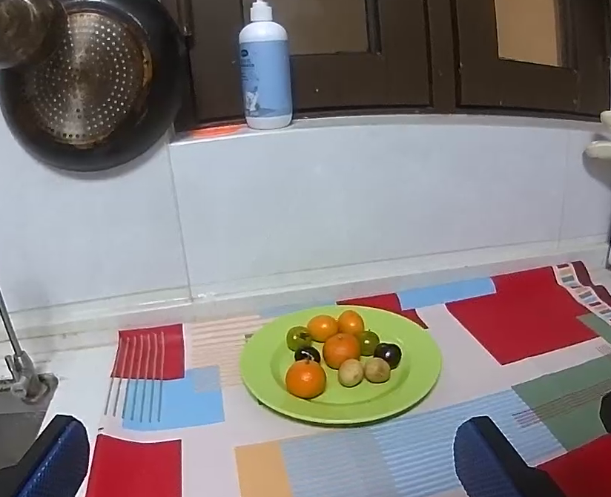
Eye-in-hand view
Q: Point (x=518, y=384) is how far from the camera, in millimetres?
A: About 444 mm.
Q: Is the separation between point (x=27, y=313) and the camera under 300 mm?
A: No.
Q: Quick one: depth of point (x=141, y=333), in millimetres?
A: Point (x=141, y=333) sits about 553 mm away.
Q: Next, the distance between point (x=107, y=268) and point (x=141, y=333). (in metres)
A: Around 0.096 m.
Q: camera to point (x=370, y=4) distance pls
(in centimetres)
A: Close to 58.1 cm.
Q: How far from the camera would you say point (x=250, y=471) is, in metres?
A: Point (x=250, y=471) sits about 0.357 m away.
